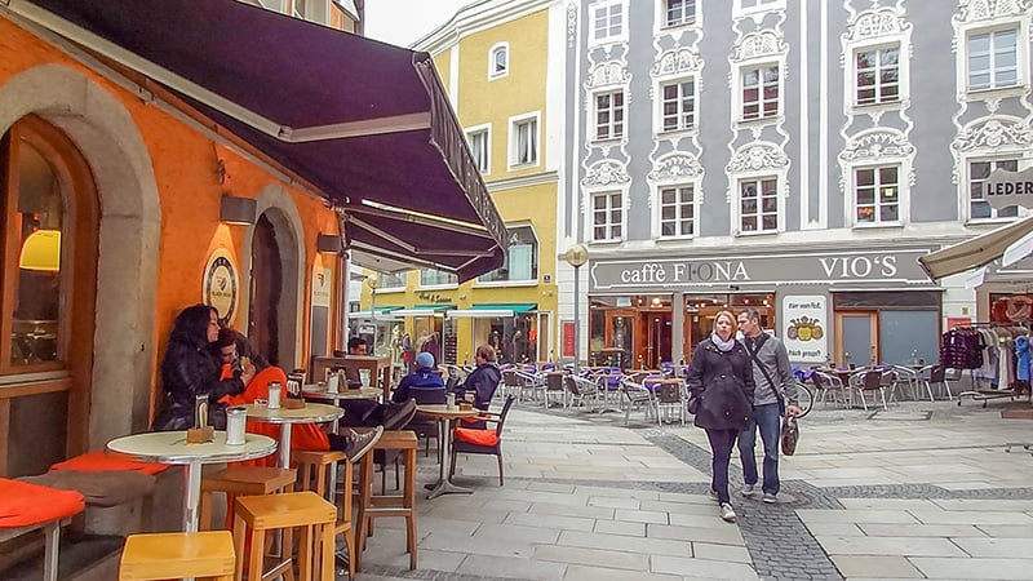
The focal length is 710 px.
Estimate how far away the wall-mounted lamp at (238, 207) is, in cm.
543.0
